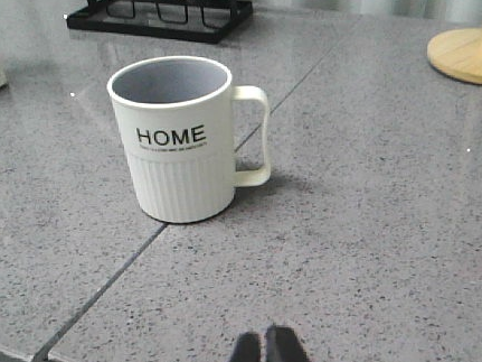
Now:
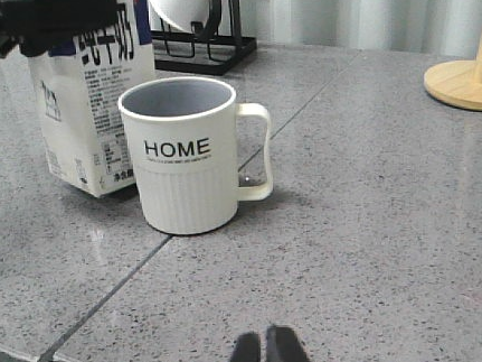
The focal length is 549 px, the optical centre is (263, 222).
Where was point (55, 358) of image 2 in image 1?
[50, 356]
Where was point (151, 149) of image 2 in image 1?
[144, 137]
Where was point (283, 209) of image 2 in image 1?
[281, 194]
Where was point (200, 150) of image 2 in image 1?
[195, 138]
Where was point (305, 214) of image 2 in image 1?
[304, 200]
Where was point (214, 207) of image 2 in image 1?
[210, 195]
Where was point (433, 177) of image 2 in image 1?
[436, 159]
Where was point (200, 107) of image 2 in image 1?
[195, 92]
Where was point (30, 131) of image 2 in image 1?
[19, 107]
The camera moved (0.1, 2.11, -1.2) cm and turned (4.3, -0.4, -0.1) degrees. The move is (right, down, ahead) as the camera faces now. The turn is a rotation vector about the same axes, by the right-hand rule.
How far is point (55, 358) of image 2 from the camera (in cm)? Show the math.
Match in image 1: (50, 356)
Lens distortion: small
With the camera's turn undone = (50, 356) rotated by (-4.3, 0.4, 0.1) degrees = (50, 400)
Parallax in y = 400 - 358 = 42 px
Pixels from centre = 400 - 222 = 178 px
Depth = (focal length × move down - pixels from centre × move ahead) / parallax = (549 × 2.11 - 178 × (-1.2)) / 42 = (1158.39 - (-213.6)) / 42 = 1371.99 / 42 = 32.7 cm
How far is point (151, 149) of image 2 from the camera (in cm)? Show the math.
Match in image 1: (144, 137)
Lens distortion: small
With the camera's turn undone = (144, 137) rotated by (-4.3, 0.4, 0.1) degrees = (149, 179)
Parallax in y = 179 - 149 = 30 px
Pixels from centre = 179 - 222 = -43 px
Depth = (focal length × move down - pixels from centre × move ahead) / parallax = (549 × 2.11 - (-43) × (-1.2)) / 30 = (1158.39 - 51.6) / 30 = 1106.79 / 30 = 36.9 cm
